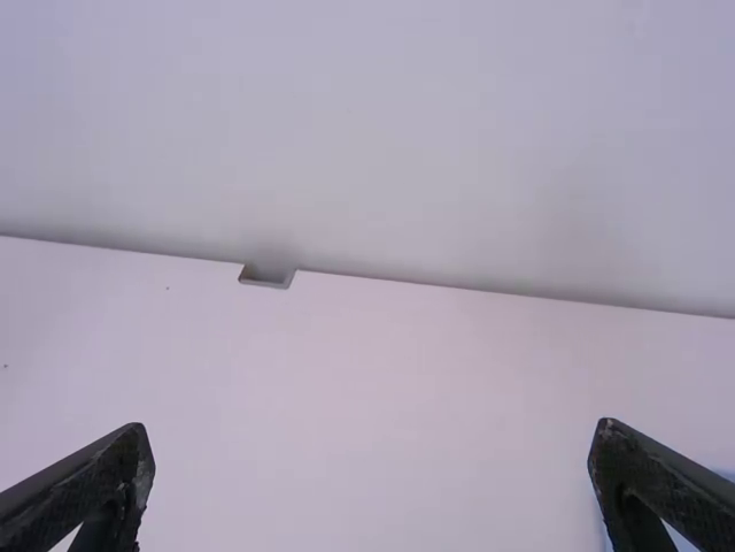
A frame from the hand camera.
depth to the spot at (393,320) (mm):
487
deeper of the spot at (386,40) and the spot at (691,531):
spot at (386,40)
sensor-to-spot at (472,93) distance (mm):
378
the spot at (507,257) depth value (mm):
496
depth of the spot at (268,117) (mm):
432
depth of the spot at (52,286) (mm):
537
